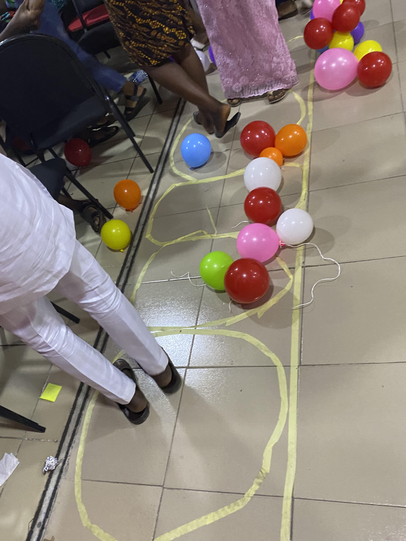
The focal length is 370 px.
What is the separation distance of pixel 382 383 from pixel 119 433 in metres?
1.11

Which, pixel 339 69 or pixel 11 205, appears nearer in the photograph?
pixel 11 205

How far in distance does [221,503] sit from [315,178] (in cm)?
169

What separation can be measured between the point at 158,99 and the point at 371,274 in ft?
8.43

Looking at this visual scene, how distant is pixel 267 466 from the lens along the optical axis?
1.36m

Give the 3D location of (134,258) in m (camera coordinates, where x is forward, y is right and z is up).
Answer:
(2.27, -0.42, 0.07)

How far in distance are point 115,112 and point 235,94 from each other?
39.8 inches

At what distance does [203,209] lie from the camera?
2.31 m

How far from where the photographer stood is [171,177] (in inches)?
104

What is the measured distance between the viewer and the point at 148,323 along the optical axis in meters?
1.94

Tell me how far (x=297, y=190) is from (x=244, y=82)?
113cm

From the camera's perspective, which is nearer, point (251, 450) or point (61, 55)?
point (251, 450)

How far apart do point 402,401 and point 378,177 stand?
1.18m

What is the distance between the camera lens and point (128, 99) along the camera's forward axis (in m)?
3.36

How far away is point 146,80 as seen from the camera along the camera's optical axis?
145 inches

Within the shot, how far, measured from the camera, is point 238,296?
167cm

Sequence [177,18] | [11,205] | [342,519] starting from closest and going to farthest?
1. [11,205]
2. [342,519]
3. [177,18]

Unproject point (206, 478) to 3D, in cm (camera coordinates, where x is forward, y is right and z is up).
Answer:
(140, 2, -79)

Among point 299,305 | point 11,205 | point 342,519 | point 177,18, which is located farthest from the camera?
point 177,18

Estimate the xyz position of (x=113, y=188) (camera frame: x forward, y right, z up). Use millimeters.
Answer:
(2756, -669, 612)

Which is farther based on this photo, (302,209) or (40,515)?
(302,209)

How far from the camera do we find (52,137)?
239 cm

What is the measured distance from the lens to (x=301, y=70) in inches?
112
